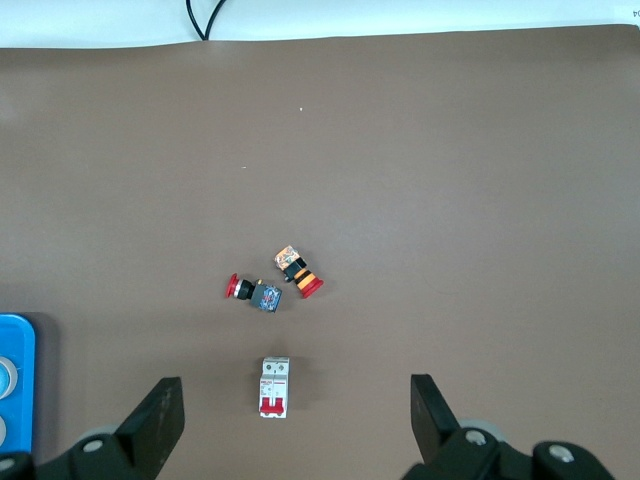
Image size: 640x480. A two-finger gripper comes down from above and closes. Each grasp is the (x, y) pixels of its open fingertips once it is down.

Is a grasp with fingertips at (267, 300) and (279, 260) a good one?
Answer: No

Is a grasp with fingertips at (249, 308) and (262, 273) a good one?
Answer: Yes

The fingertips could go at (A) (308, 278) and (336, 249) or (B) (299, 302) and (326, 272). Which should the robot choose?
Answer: B

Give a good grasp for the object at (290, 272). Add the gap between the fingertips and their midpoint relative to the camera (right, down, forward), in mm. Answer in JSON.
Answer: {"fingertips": [[278, 248], [314, 296]], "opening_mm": 90, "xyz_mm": [-39, 47, 584]}

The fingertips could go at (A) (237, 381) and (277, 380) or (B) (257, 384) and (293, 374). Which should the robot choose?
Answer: B

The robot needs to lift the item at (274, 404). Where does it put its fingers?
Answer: [[254, 385], [295, 385]]

